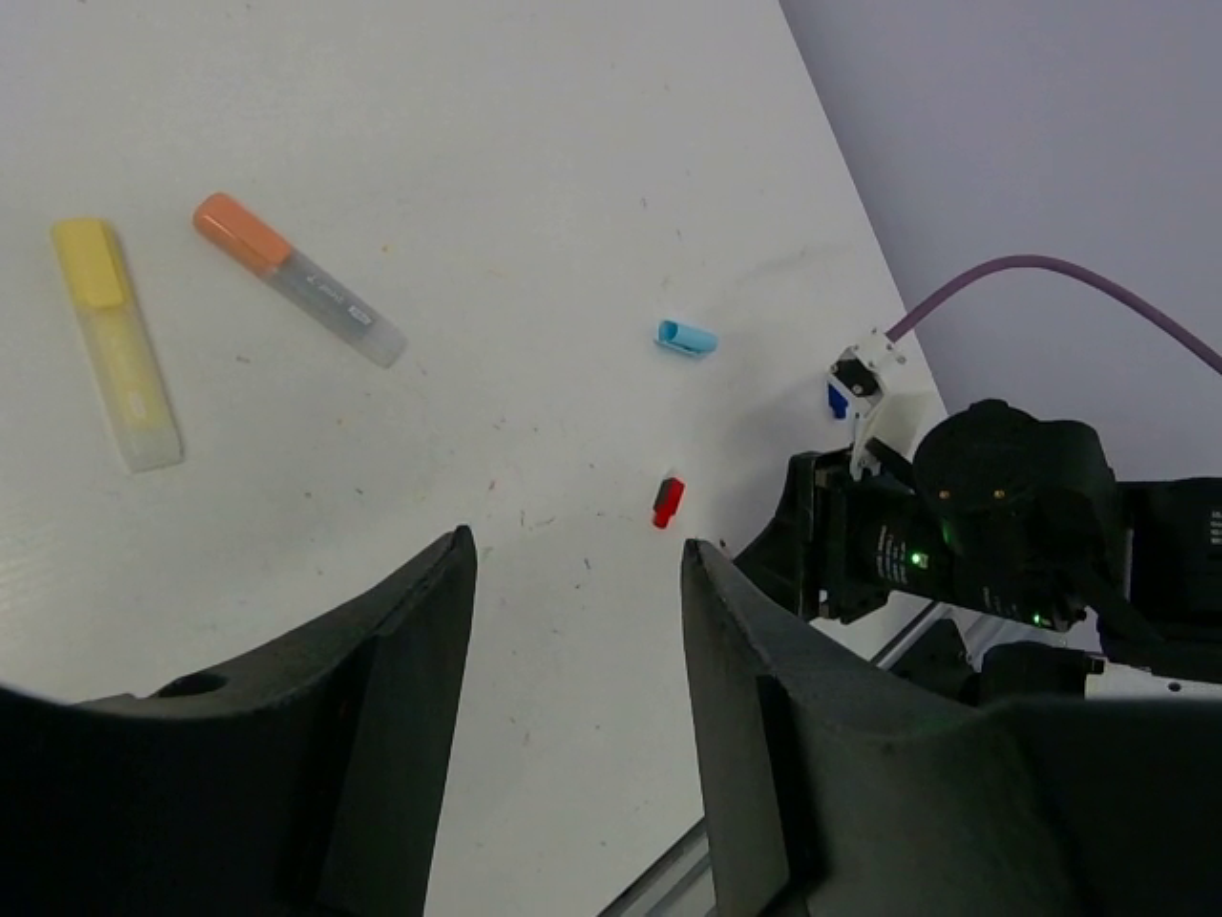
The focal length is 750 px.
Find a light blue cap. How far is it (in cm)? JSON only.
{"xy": [676, 335], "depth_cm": 52.7}
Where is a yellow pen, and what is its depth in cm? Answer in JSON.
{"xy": [86, 247], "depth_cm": 33.3}
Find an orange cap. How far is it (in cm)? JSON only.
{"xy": [222, 220], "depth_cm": 36.9}
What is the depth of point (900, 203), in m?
0.75
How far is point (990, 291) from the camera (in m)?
0.71
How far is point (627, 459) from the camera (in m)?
0.50
